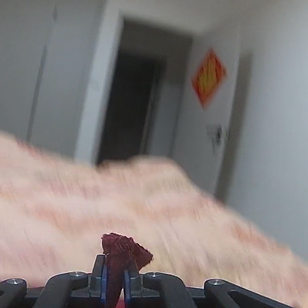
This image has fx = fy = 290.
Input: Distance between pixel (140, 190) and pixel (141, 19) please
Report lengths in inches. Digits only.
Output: 92.2
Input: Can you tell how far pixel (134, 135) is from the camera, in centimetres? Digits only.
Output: 444.9
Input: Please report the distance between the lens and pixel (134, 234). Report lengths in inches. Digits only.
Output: 23.3
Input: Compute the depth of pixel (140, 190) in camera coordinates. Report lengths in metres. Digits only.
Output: 1.040
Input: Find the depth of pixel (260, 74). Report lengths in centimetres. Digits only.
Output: 237.3
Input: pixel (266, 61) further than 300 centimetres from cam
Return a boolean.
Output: false
